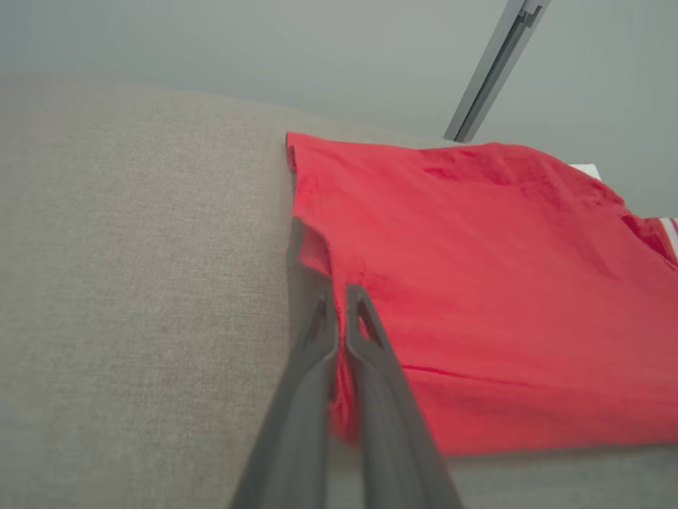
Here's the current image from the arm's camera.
Which would the camera see as farther away: the spot at pixel 409,67 or the spot at pixel 293,115? Use a full sentence.
Between the spot at pixel 409,67 and the spot at pixel 293,115, the greater distance from the camera belongs to the spot at pixel 409,67.

Tell me how far into the scene the spot at pixel 212,423 sits, measured from the camera. Use a full sentence.
The z-distance from the camera to the spot at pixel 212,423 is 16.2 centimetres.

How do the spot at pixel 609,316 and the spot at pixel 69,379 compare, which is closer to the camera? Use a full sentence.
Of the spot at pixel 609,316 and the spot at pixel 69,379, the camera is closer to the spot at pixel 69,379.

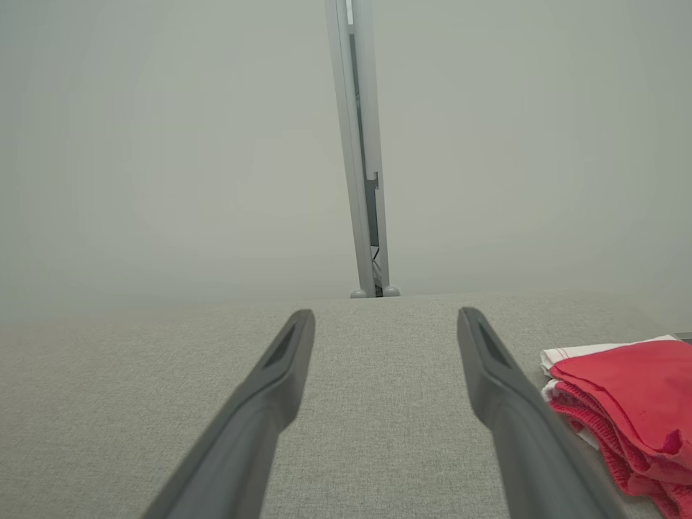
Which would the camera see as farther away: the spot at pixel 71,495 or the spot at pixel 451,73? Use a full sentence.
Between the spot at pixel 71,495 and the spot at pixel 451,73, the greater distance from the camera belongs to the spot at pixel 451,73.

Tell me how far into the scene the spot at pixel 404,321 sits, measured from the camera. Use a full sentence.
The z-distance from the camera to the spot at pixel 404,321 is 44.5 centimetres.

How do the spot at pixel 68,328 and the spot at pixel 528,409 compare, which is closer to the camera? Use a full sentence.
Of the spot at pixel 68,328 and the spot at pixel 528,409, the camera is closer to the spot at pixel 528,409.

